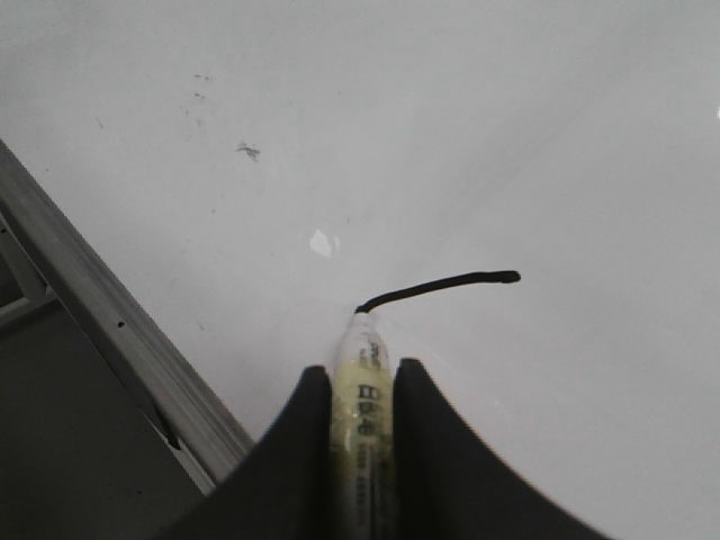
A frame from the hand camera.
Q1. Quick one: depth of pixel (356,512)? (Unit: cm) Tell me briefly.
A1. Somewhere near 8.9 centimeters.

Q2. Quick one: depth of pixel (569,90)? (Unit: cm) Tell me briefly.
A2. Somewhere near 17.7 centimeters.

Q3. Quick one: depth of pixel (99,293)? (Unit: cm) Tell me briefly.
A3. Somewhere near 23.7 centimeters.

